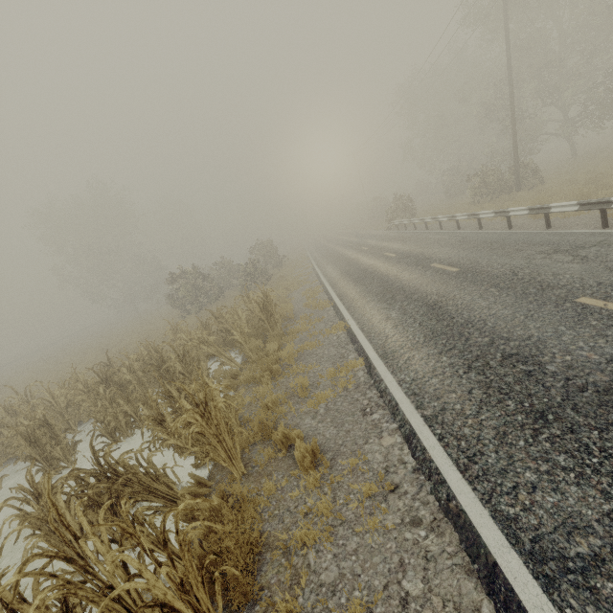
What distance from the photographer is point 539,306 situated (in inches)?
222

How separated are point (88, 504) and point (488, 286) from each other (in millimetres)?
9080

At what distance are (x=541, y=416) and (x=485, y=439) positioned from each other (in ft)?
2.26

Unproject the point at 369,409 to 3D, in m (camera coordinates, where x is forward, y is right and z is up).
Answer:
(5.10, 1.04, -1.71)

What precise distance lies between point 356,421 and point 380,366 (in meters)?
1.40

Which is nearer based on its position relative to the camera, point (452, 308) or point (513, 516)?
point (513, 516)

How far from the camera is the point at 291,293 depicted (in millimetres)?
17375

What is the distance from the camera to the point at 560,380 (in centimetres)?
387

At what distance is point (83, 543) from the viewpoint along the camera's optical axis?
246 centimetres

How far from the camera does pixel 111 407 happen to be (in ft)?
27.1

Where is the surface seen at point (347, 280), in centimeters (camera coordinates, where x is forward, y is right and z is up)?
(1423, 189, 122)

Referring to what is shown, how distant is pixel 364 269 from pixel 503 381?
35.8ft

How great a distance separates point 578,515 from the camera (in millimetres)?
2529

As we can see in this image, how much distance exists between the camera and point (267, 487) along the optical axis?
4227 mm

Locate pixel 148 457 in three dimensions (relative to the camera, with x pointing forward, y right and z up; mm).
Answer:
(5492, -2823, -2703)

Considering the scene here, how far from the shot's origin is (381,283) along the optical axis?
1127 centimetres

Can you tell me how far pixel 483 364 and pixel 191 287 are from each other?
20238 mm

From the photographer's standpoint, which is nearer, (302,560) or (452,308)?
(302,560)

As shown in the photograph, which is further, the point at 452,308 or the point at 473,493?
the point at 452,308

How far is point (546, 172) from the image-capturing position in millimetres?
24484

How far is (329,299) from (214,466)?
829 centimetres

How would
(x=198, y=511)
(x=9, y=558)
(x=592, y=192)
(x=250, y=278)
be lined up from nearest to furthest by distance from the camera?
(x=198, y=511)
(x=9, y=558)
(x=592, y=192)
(x=250, y=278)

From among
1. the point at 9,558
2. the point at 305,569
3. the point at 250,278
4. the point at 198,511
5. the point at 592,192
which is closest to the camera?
the point at 305,569
